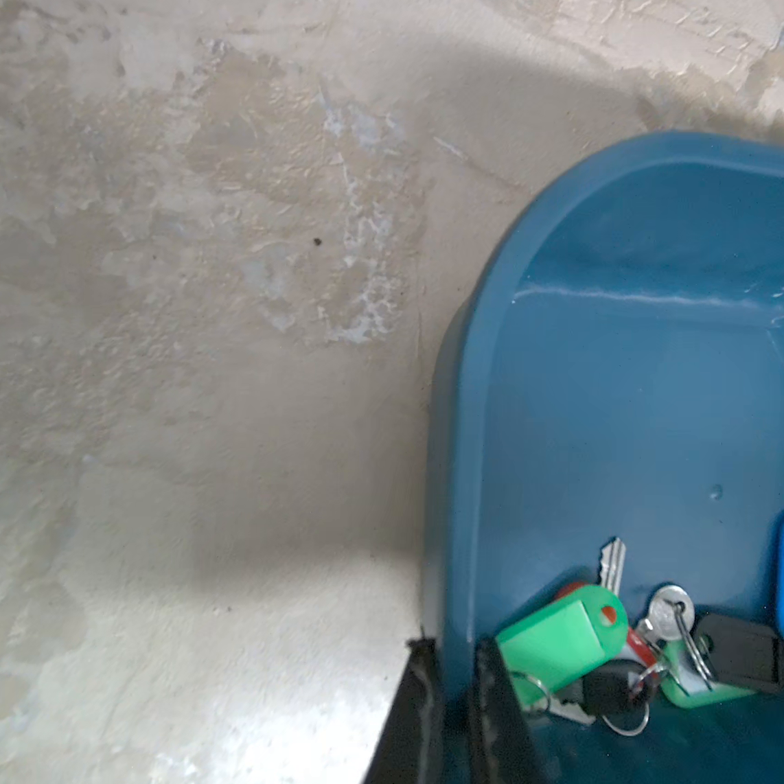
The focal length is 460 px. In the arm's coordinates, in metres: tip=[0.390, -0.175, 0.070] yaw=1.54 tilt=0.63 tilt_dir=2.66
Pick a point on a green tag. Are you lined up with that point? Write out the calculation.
Green tag: pixel (555, 644)
Spot straight below the gripper: (409, 587)
Error right in the image: about 0.046 m
Error up in the image: about -0.018 m
Image right, in the arm's axes = (cos(yaw), sin(yaw)) = (cos(1.54), sin(1.54)) = (0.031, 1.000)
Image up, in the arm's axes = (-sin(yaw), cos(yaw)) = (-1.000, 0.031)
Move = error right * image right + error up * image up = 0.046 * (0.031, 1.000) + (-0.018) * (-1.000, 0.031) = (0.019, 0.045) m
Target = tip + move = (0.390, -0.175) + (0.019, 0.045) = (0.409, -0.130) m
Distance to move = sqrt(0.019^2 + 0.045^2) = 0.049 m
Lined up (within 0.02 m)? 0.049 >= 0.02, so no
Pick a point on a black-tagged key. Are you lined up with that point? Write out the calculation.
Black-tagged key: pixel (747, 650)
Spot straight below the gripper: (409, 587)
Error right in the image: about 0.123 m
Error up in the image: about -0.028 m
Image right, in the arm's axes = (cos(yaw), sin(yaw)) = (cos(1.54), sin(1.54)) = (0.031, 1.000)
Image up, in the arm's axes = (-sin(yaw), cos(yaw)) = (-1.000, 0.031)
Move = error right * image right + error up * image up = 0.123 * (0.031, 1.000) + (-0.028) * (-1.000, 0.031) = (0.032, 0.122) m
Target = tip + move = (0.390, -0.175) + (0.032, 0.122) = (0.422, -0.053) m
Distance to move = sqrt(0.032^2 + 0.122^2) = 0.126 m
Lined up (within 0.02 m)? 0.126 >= 0.02, so no
